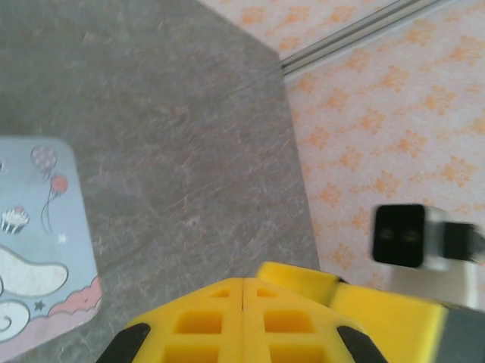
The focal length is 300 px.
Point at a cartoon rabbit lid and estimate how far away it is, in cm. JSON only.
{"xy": [49, 280], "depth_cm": 18.7}
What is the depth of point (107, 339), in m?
0.278
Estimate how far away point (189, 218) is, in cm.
38.8
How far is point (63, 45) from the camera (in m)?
0.303
